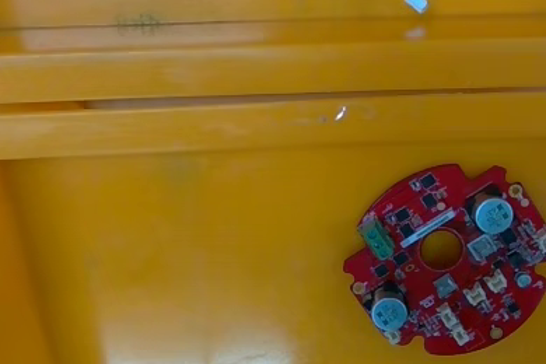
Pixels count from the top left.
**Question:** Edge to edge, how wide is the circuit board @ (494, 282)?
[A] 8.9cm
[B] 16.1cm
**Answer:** A

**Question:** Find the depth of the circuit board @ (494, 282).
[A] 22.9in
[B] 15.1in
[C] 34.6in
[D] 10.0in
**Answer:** D

